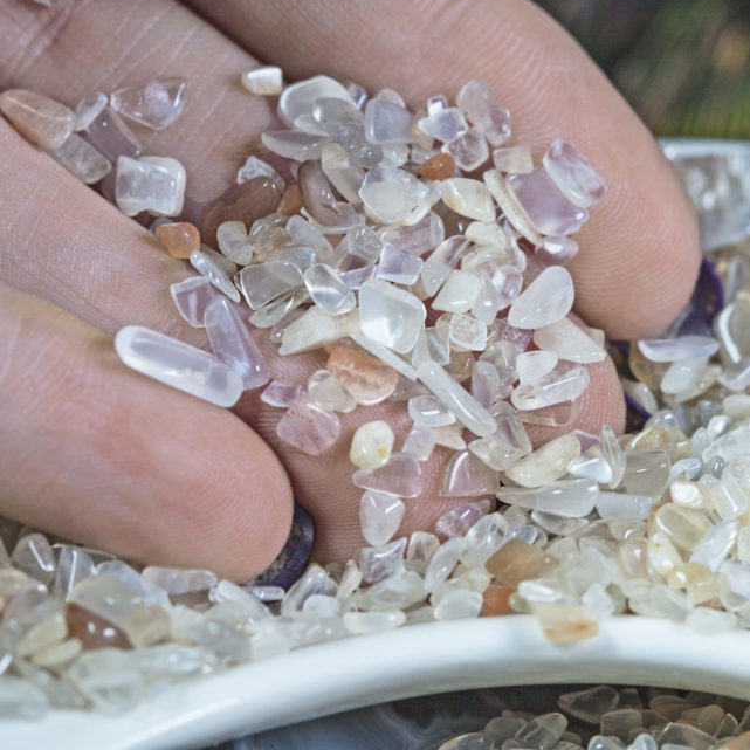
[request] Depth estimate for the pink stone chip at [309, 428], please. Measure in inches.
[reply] The pink stone chip at [309, 428] lies at roughly 5.8 inches from the camera.
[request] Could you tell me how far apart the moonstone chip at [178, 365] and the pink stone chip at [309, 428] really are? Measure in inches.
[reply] In the real scene, the moonstone chip at [178, 365] and the pink stone chip at [309, 428] are separated by 0.6 inches, point to point.
